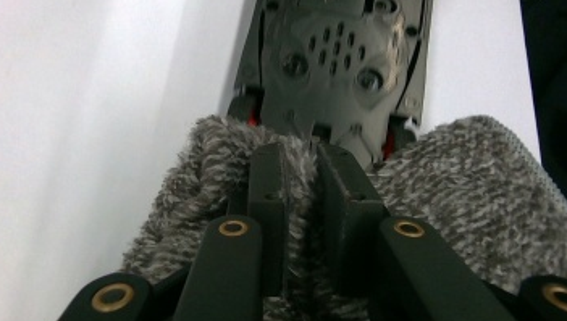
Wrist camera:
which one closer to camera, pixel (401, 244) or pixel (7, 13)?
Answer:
pixel (401, 244)
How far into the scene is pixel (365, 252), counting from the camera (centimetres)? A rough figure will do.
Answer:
8
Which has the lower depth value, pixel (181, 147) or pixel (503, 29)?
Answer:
pixel (181, 147)
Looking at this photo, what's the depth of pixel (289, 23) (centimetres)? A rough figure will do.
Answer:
14
